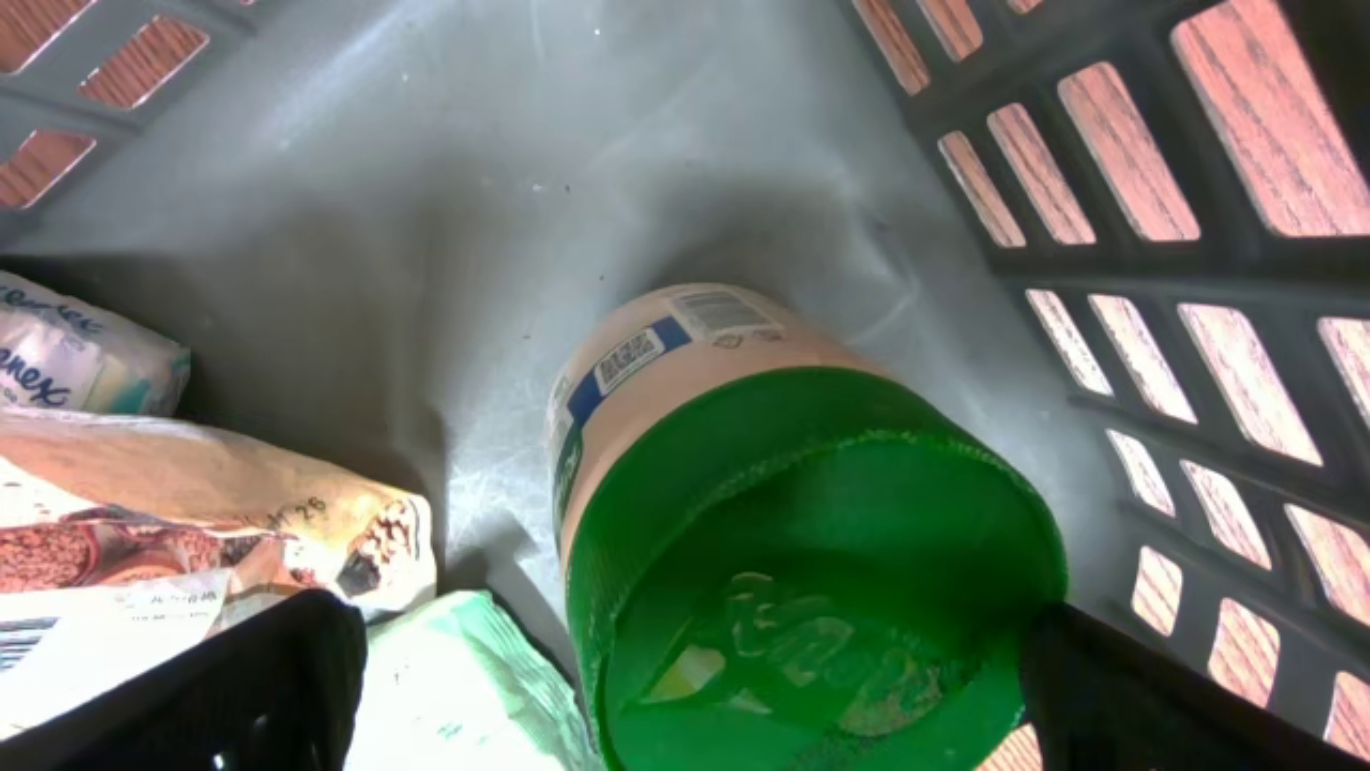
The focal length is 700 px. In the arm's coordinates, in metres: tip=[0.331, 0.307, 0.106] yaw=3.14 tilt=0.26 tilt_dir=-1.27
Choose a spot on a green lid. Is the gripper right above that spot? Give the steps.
Green lid: at (816, 575)
Spot straight below the gripper: (680, 633)
Error right in the picture ≈ 0.017 m
Error up in the picture ≈ 0.012 m
Picture right, in the arm's axes = (cos(yaw), sin(yaw)) = (cos(3.14), sin(3.14)) = (-1.000, 0.002)
Picture up, in the arm's axes = (-sin(yaw), cos(yaw)) = (-0.002, -1.000)
Move = error right × picture right + error up × picture up = 0.017 × (-1.000, 0.002) + 0.012 × (-0.002, -1.000) = (-0.017, -0.012) m
Target = tip + move = (0.331, 0.307) + (-0.017, -0.012) = (0.314, 0.295) m
Length of the move = √((-0.017)² + (-0.012)²) = 0.021 m
Lined up (within 0.02 m)? 0.021 ≥ 0.02, so no
